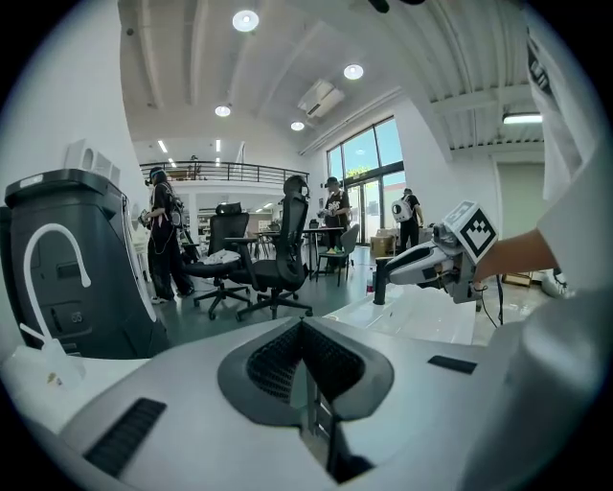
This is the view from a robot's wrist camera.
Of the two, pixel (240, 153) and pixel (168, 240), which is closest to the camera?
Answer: Pixel (168, 240).
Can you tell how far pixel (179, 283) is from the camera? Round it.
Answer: 147 centimetres.
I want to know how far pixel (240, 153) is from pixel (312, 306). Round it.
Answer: 640 centimetres.
